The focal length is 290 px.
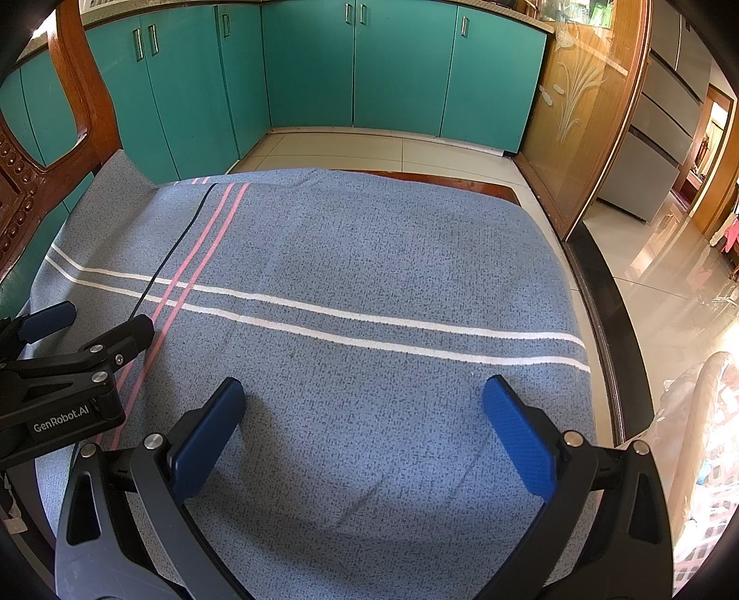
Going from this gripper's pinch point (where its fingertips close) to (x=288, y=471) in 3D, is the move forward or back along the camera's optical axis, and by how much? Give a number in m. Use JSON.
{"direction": "back", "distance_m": 0.036}

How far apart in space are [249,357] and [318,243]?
0.075 m

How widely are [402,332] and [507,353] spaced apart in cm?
5.2

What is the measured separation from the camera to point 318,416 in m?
0.107

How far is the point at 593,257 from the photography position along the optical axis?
811 millimetres

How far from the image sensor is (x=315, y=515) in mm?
82

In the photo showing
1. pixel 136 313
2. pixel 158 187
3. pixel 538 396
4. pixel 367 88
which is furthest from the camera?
pixel 367 88

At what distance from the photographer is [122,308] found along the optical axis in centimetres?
13.6

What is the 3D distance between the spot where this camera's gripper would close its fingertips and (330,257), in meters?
0.067

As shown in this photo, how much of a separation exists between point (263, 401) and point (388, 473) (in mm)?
59

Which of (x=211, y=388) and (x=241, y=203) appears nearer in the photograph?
(x=211, y=388)

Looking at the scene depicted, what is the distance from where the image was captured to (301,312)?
5.34 inches

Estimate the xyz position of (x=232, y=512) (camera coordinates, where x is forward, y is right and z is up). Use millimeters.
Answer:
(80, -53, -85)

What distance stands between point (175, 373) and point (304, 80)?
1.394 m

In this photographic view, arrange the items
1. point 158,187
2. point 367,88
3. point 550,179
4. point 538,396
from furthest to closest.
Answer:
1. point 367,88
2. point 550,179
3. point 158,187
4. point 538,396

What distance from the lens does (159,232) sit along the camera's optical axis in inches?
6.87

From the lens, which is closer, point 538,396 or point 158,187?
point 538,396

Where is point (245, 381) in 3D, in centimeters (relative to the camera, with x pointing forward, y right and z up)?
(11.5, -5.4, -3.7)

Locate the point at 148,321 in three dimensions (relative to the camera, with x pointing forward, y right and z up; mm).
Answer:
(122, -119, -12)

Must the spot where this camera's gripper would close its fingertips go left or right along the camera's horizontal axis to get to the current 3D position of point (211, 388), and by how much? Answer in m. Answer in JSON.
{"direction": "left", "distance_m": 0.073}

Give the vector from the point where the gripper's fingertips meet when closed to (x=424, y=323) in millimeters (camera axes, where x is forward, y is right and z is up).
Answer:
(1, 26, 25)

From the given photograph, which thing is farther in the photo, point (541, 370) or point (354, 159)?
point (354, 159)

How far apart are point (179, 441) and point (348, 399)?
0.068 meters

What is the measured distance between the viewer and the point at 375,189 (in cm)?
18.7

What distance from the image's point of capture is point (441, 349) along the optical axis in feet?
0.403

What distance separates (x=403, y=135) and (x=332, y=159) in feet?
1.376

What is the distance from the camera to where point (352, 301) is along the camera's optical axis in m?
0.139
